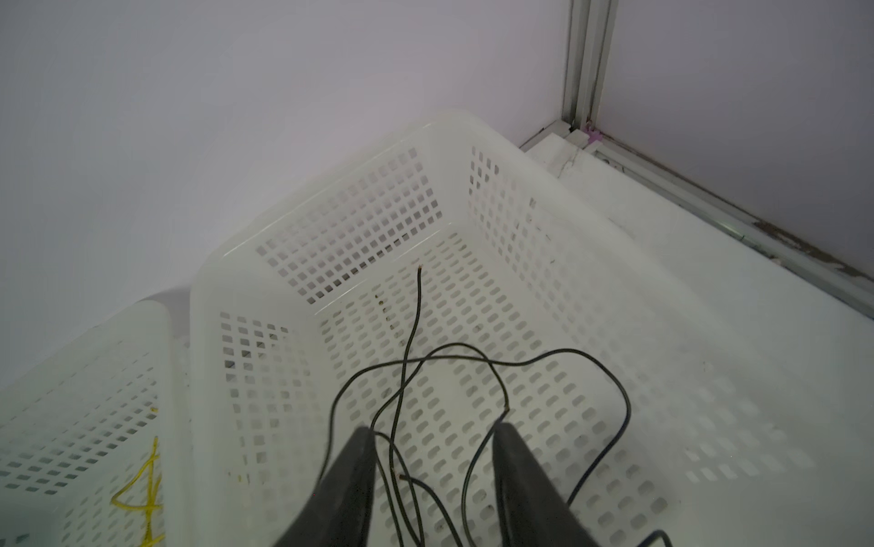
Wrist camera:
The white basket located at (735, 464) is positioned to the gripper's right.
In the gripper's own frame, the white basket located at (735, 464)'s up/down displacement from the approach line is 2.4 in down.
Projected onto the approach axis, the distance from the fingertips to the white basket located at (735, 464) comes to 1.2 in.
